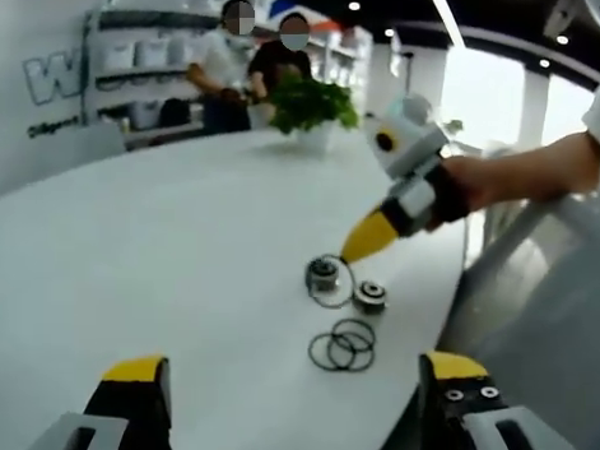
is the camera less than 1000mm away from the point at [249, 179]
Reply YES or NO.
YES
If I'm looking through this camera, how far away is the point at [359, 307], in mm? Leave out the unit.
280
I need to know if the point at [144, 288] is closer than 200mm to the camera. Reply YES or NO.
NO
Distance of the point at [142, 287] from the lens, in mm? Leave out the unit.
278
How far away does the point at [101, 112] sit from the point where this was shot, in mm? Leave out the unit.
1862
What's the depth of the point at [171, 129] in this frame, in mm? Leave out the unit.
2008
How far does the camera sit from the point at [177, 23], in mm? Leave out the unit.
1831
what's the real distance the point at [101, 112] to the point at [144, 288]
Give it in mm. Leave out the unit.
2549
